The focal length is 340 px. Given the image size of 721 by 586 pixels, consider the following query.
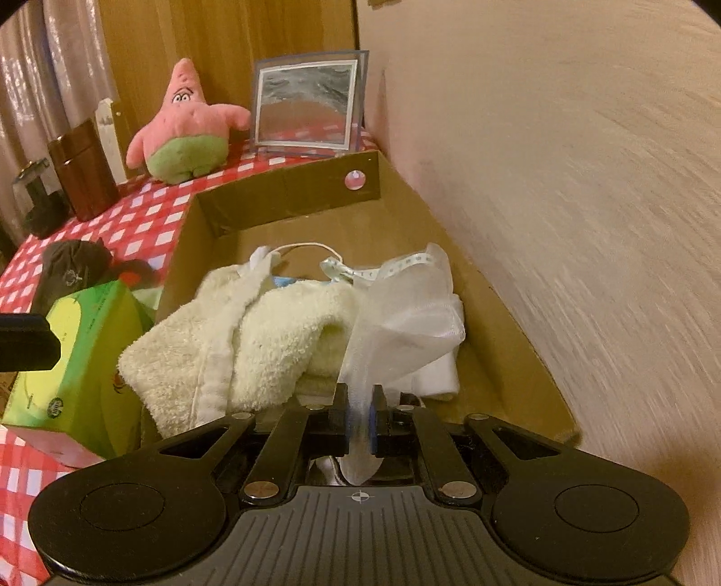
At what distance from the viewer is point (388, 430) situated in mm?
97

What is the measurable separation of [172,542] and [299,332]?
14.1 cm

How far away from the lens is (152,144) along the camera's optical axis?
44.8cm

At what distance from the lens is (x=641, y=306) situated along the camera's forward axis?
3.92 inches

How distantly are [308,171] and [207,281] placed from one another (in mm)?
171

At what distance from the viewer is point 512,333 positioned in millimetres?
181

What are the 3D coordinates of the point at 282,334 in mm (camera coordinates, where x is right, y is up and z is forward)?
(-42, -13, 179)

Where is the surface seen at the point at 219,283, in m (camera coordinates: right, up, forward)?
(-0.120, 0.023, 0.268)

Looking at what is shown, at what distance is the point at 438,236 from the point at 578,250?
12.8cm

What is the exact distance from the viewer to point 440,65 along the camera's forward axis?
229 millimetres

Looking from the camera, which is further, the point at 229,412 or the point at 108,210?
the point at 108,210

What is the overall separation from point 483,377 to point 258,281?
0.175 metres

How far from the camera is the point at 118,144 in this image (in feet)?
2.759

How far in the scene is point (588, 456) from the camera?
0.210 feet

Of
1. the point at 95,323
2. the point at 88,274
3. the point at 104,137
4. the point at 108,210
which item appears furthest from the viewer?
the point at 104,137

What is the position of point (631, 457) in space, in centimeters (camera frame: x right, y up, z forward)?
(12.2, -6.6, 10.4)

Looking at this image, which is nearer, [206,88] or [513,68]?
[513,68]

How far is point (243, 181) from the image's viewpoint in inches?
13.17

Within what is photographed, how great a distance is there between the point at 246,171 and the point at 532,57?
47.9cm

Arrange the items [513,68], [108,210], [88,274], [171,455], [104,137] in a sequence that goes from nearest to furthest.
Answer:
[171,455], [513,68], [88,274], [108,210], [104,137]

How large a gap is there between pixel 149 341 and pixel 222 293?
7.0 centimetres

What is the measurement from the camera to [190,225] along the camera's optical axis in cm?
29.7
